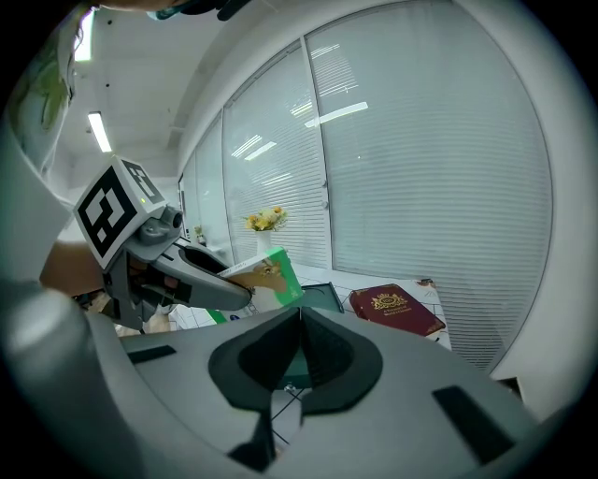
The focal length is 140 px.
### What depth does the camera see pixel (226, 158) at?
118.4 cm

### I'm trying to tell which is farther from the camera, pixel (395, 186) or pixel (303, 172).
pixel (303, 172)

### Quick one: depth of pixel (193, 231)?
191.0 cm

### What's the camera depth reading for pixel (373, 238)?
58.2 cm

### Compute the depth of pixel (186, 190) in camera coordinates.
237.4 cm

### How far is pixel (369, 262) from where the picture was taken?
60.7 cm

